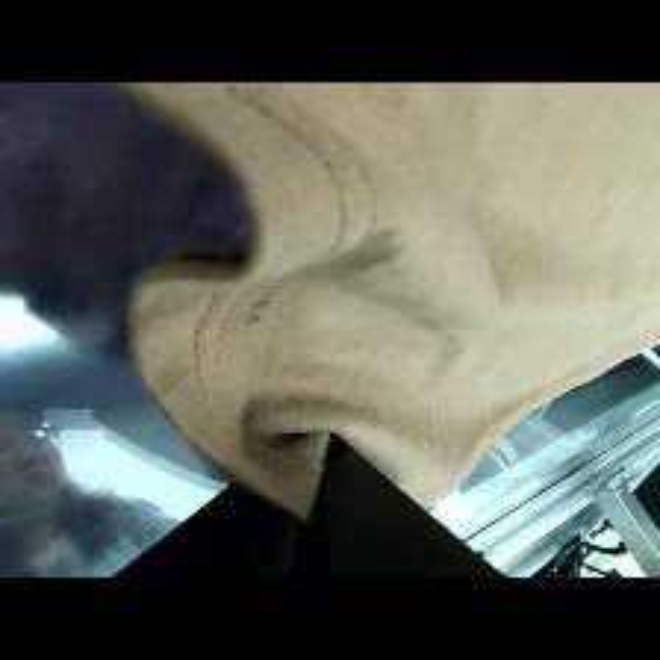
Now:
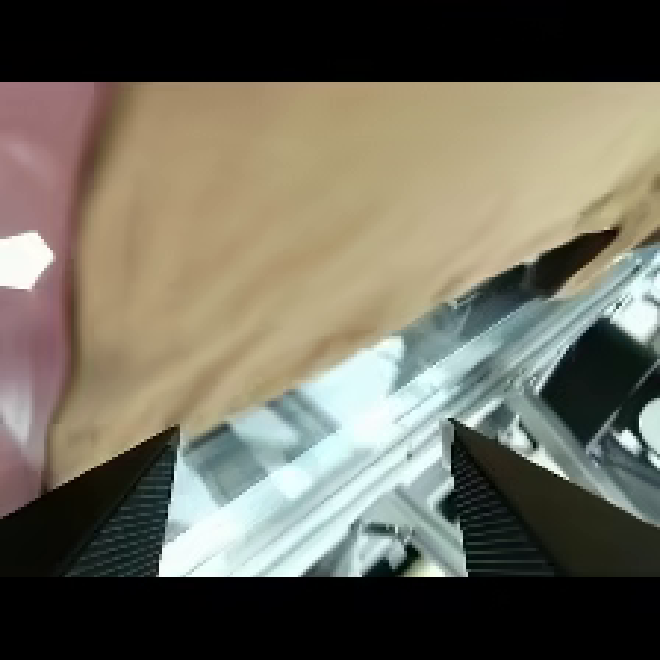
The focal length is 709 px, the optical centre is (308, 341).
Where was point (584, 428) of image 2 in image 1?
out of view
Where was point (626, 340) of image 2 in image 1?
out of view
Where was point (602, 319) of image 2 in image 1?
out of view
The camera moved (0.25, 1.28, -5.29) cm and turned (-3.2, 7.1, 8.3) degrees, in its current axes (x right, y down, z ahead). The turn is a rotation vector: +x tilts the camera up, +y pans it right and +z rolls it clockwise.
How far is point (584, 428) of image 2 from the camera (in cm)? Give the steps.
Match in image 1: out of view, so can't triangulate
Depth by eye ≈ 71.2 cm
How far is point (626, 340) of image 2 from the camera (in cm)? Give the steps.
Match in image 1: out of view, so can't triangulate
Depth by eye ≈ 70.3 cm
